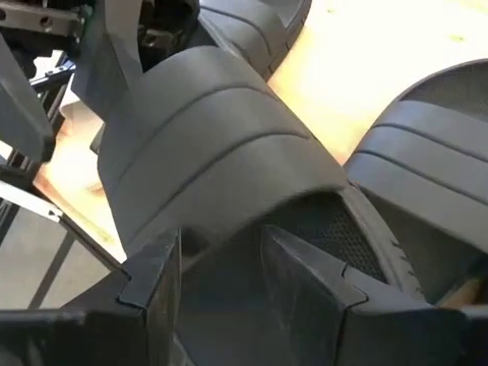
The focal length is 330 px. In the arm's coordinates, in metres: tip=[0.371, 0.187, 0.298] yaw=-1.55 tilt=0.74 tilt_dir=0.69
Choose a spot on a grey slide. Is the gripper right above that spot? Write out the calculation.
Grey slide: pixel (435, 164)
Spot straight below the gripper: (228, 237)
Gap right in the picture ≈ 0.073 m
Gap up in the picture ≈ 0.040 m
Picture right, in the arm's axes = (cos(yaw), sin(yaw)) = (cos(-1.55), sin(-1.55)) = (0.021, -1.000)
Picture up, in the arm's axes = (-sin(yaw), cos(yaw)) = (1.000, 0.021)
Move = gap right × picture right + gap up × picture up = 0.073 × (0.021, -1.000) + 0.040 × (1.000, 0.021) = (0.042, -0.072) m
New position = tip + move = (0.371, 0.187) + (0.042, -0.072) = (0.413, 0.115) m
Length of the move = √(0.042² + (-0.072)²) = 0.083 m
Lined up (within 0.02 m)? 0.083 ≥ 0.02, so no
